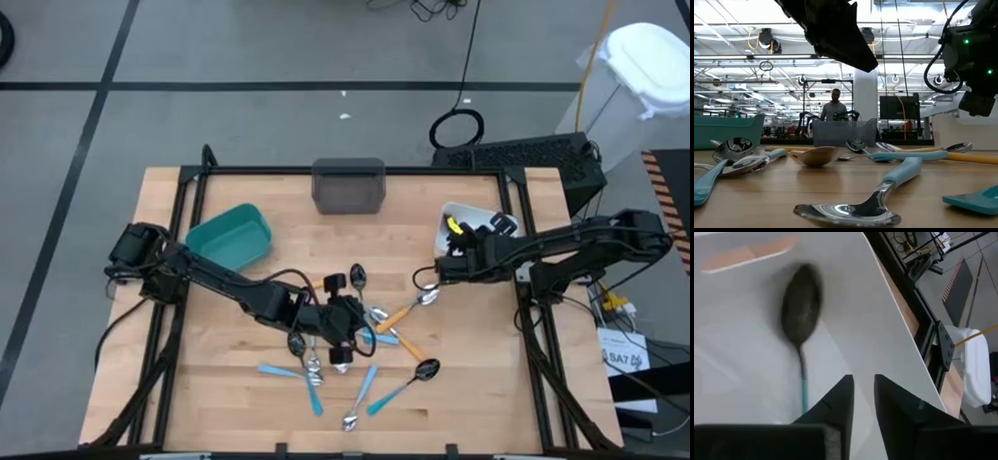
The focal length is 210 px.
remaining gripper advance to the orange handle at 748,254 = 3.5 inches
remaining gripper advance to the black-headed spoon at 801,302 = 2.6 inches
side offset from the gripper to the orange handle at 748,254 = Left: 3.5 inches
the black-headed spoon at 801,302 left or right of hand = Left
